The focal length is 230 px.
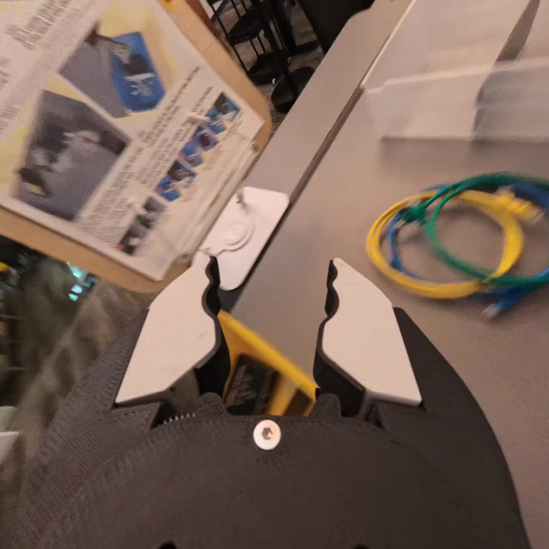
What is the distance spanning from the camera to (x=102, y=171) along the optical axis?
26.9 cm

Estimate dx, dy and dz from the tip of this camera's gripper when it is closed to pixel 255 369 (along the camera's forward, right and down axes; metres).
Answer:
(0.181, -0.026, 0.142)

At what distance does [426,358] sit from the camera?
7.0cm

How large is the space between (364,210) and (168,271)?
0.313 metres

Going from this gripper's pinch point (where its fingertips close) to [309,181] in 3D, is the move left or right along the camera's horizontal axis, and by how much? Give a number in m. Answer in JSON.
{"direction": "right", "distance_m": 0.069}

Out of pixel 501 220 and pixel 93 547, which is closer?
pixel 93 547

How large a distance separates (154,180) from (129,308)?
199.4cm

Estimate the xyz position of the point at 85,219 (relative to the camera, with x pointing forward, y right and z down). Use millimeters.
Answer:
(271, -223, -65)

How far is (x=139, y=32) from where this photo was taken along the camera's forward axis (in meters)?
0.259

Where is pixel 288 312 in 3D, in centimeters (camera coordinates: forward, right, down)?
(36.9, 2.2, 6.1)

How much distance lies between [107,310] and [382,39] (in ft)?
8.329

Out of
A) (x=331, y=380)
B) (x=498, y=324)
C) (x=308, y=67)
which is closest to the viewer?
(x=331, y=380)

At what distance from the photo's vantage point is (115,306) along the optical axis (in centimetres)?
206.9

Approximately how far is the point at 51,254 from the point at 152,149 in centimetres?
17.1

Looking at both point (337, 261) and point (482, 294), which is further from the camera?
point (482, 294)

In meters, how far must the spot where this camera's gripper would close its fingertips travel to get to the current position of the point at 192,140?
0.261

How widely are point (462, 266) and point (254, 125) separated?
324 millimetres

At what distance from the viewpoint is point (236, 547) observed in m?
0.037

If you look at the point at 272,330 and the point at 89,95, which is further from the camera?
the point at 272,330

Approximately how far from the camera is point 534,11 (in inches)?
12.08

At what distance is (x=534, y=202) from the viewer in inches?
10.48

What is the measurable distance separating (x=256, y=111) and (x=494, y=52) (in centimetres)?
38.8

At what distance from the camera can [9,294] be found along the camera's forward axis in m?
3.868

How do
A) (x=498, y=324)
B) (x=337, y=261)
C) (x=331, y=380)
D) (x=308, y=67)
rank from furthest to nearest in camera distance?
(x=308, y=67)
(x=498, y=324)
(x=337, y=261)
(x=331, y=380)

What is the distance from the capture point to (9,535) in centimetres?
164.7

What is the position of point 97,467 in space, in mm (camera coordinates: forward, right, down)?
(47, -36, 40)

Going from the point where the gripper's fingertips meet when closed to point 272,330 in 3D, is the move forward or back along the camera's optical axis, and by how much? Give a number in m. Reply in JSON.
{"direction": "forward", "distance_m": 0.226}
